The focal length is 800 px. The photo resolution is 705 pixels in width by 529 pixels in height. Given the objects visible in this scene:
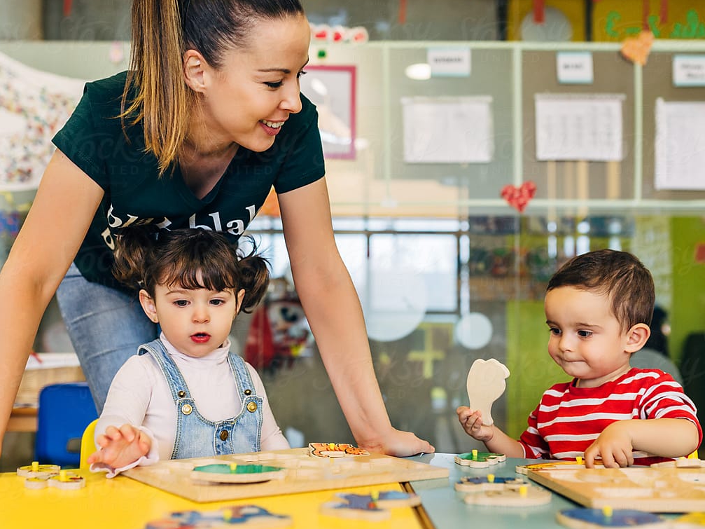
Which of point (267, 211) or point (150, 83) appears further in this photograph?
point (267, 211)

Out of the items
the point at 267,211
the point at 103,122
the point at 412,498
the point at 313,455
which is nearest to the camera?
the point at 412,498

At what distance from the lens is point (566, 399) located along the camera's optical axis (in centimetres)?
119

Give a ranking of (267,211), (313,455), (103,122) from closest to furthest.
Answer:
(313,455)
(103,122)
(267,211)

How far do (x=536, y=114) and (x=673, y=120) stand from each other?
1.63ft

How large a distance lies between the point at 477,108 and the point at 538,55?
0.29m

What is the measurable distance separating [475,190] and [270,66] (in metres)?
1.91

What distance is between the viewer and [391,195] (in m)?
2.86

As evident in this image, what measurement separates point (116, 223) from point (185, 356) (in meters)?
0.22

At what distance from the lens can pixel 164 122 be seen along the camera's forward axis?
3.45 feet

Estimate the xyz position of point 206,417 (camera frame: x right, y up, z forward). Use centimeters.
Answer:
(-20, -21, 107)

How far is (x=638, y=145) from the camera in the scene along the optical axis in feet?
9.48

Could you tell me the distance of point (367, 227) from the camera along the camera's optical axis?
284 centimetres

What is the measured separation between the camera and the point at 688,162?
9.50 ft

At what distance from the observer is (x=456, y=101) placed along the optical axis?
2862mm

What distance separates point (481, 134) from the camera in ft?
9.40

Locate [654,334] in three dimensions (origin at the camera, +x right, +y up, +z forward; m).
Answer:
(1.07, -0.25, 2.86)

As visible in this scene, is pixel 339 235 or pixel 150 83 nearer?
pixel 150 83

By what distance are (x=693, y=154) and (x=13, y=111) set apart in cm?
241

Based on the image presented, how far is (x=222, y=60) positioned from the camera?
106 centimetres

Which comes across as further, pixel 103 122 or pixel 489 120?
pixel 489 120

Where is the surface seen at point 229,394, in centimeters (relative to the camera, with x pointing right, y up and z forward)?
(-17, -18, 112)

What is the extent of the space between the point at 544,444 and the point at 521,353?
1675 millimetres
